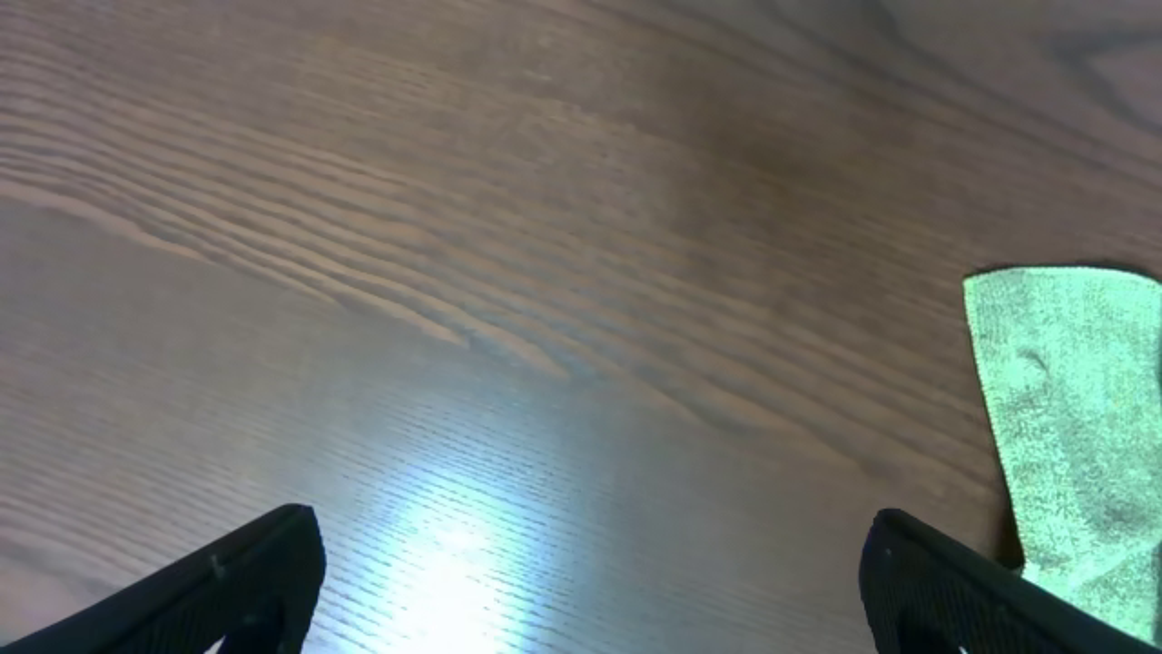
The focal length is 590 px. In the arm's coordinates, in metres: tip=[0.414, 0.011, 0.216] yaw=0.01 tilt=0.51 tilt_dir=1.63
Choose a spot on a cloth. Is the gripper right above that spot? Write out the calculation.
Cloth: at (1073, 418)
Where the gripper would land: (593, 412)
Offset right in the picture ≈ 0.251 m
Offset up in the picture ≈ -0.002 m
Picture right, in the arm's axes = (cos(yaw), sin(yaw)) = (cos(0.01), sin(0.01)) = (1.000, 0.010)
Picture up, in the arm's axes = (-sin(yaw), cos(yaw)) = (-0.010, 1.000)
Move = offset right × picture right + offset up × picture up = 0.251 × (1.000, 0.010) + (-0.002) × (-0.010, 1.000) = (0.251, 0.001) m
Goal = tip + move = (0.414, 0.011) + (0.251, 0.001) = (0.665, 0.012) m
Length of the move = √(0.251² + 0.001²) = 0.251 m
Lined up (within 0.02 m)? 0.251 ≥ 0.02, so no
